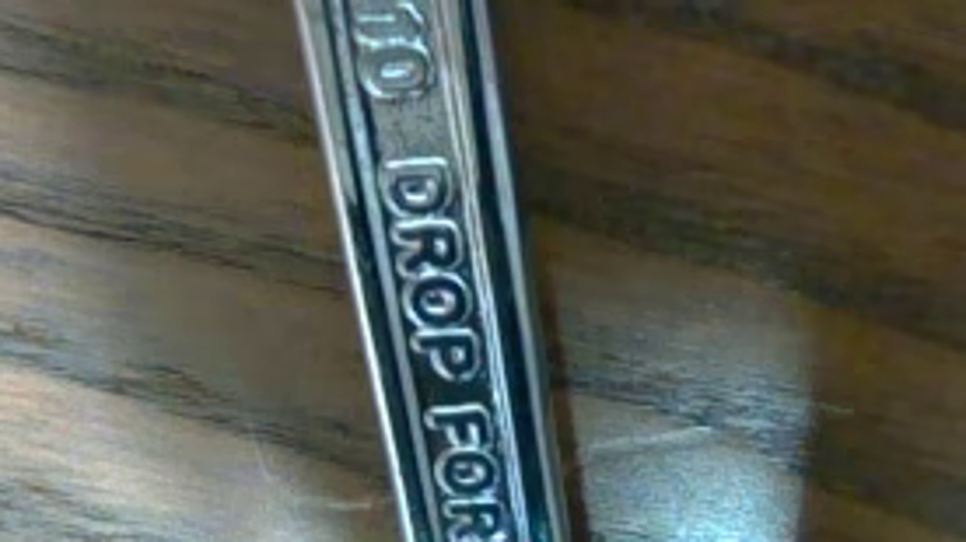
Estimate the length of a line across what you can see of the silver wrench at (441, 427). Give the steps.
True size: about 1.1 cm
Edges: (383, 437), (545, 412)
Size in the image = sqrt((545 - 383)^2 + (437 - 412)^2) = 164 px
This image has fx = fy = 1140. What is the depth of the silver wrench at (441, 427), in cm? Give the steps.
Depth = focal length * true size / size in the image = 1140 * 1.1 / 164 = 7.6 cm
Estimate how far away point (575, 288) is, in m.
0.074
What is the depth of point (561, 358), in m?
0.076
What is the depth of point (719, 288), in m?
0.073
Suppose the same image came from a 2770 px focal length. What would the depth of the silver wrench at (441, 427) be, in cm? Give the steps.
Depth = focal length * true size / size in the image = 2770 * 1.1 / 164 = 18.6 cm
